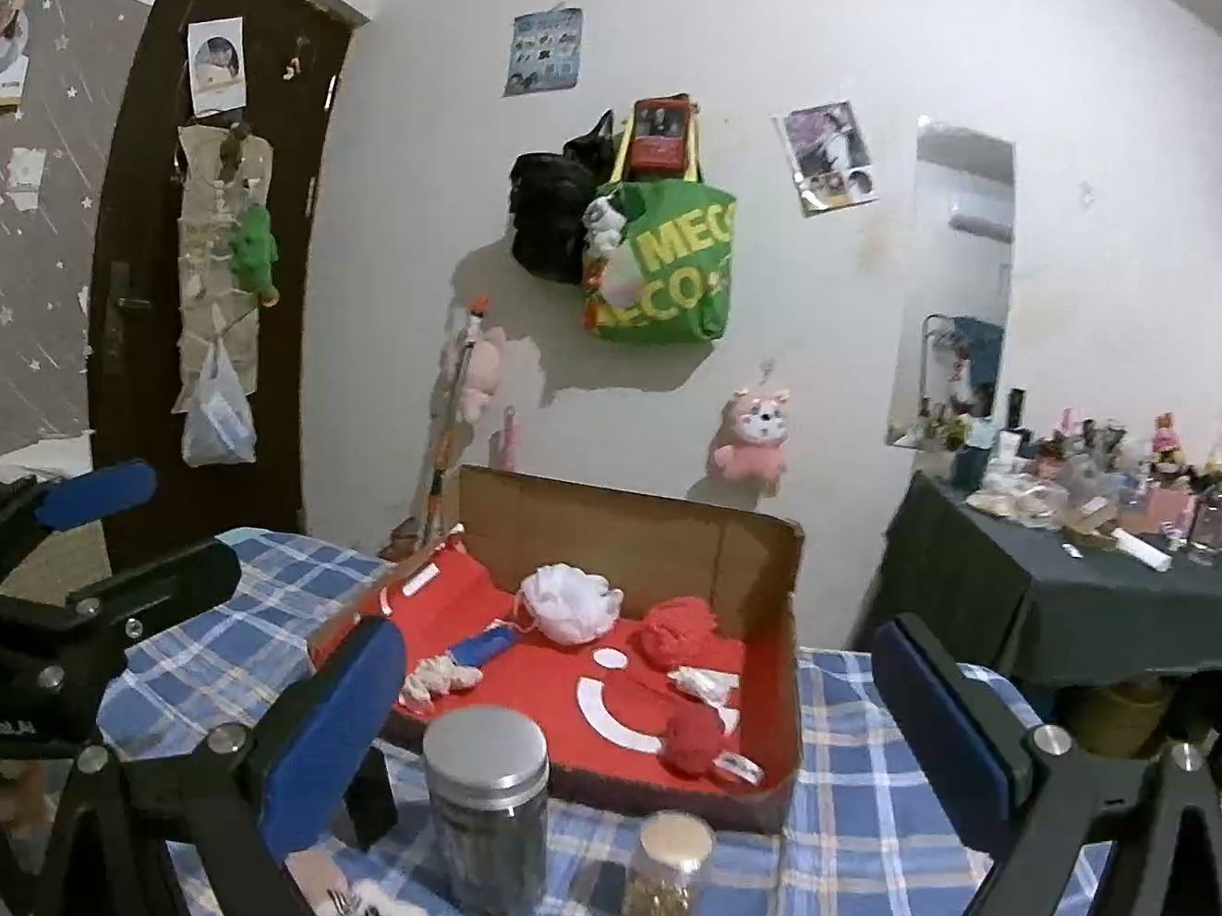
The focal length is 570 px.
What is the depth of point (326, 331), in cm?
155.2
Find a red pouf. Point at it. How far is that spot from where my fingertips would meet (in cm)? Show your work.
Where the fingertips would meet: pixel (641, 613), depth ≈ 12.9 cm
Red pouf: pixel (679, 626), depth ≈ 49.8 cm
Ahead = object depth - fingertip depth = 49.8 - 12.9 = 36.9 cm
Right of the fingertips ≈ 3.7 cm
Down from the fingertips ≈ 11.7 cm
Total distance = √(ahead² + right² + down²) = √(36.9² + 3.7² + 11.7²) = 38.9 cm
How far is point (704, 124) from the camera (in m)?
1.250
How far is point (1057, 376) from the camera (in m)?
1.213
